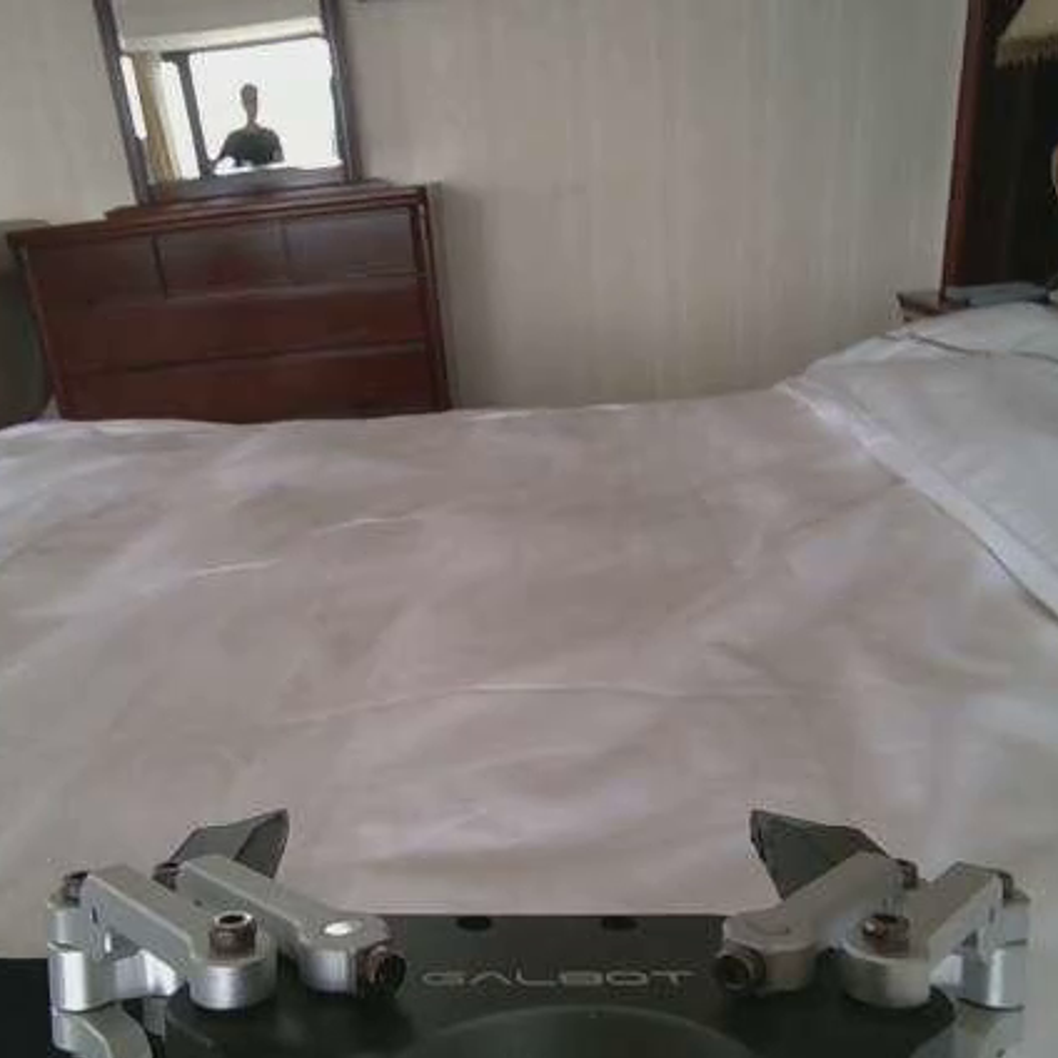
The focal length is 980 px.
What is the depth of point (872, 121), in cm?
291.3
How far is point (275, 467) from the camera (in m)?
1.11
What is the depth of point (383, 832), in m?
0.49
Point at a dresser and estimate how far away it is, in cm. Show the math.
Pixel: (283, 305)
Opposite edges: (42, 332), (437, 293)
Size in the image = √((437 − 42)² + (332 − 293)²) = 397 px
Physical size ≈ 113.0 cm
Distance = focal length × physical size ÷ size in the image = 980 × 113.0 ÷ 397 = 278.9 cm
